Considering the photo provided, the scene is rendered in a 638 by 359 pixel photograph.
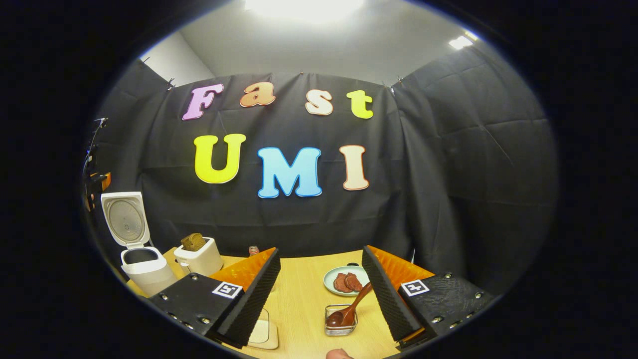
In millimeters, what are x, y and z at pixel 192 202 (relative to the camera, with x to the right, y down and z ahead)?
(-740, 136, 705)

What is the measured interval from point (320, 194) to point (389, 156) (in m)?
0.544

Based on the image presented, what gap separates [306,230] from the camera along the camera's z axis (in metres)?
0.858

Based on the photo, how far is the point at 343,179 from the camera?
0.918 meters

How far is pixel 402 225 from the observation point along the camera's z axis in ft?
2.777

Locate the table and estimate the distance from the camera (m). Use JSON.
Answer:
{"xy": [303, 294], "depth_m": 0.427}

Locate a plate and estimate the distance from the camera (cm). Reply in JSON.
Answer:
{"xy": [330, 280], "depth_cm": 50.2}

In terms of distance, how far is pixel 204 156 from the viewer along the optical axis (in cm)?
73.1

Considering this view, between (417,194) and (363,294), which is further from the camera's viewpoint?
(417,194)

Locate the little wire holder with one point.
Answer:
(341, 320)

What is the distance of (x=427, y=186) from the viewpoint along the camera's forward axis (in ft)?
2.524

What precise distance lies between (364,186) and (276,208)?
528mm

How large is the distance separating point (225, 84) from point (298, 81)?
0.533 m

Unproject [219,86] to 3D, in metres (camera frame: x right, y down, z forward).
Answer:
(-0.688, -0.738, 0.731)

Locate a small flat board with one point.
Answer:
[263,335]

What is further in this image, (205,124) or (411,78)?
(411,78)

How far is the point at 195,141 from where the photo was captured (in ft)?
2.309

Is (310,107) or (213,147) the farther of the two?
(310,107)

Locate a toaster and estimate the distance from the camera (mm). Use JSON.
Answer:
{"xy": [201, 258], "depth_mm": 394}

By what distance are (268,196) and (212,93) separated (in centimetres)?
87.6

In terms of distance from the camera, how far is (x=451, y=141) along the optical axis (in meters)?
0.628

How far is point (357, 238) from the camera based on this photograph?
2.944 feet
